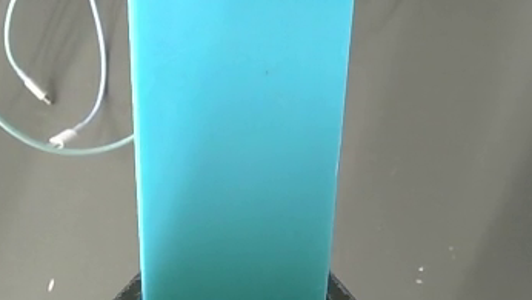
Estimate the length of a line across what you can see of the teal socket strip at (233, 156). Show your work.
True size ~ 3.0 cm
Edge pixels: (137, 156), (337, 156)
Size in pixels = 337 - 137 = 200 px
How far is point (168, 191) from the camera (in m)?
0.092
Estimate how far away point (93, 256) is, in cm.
37.2
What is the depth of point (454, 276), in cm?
24.5
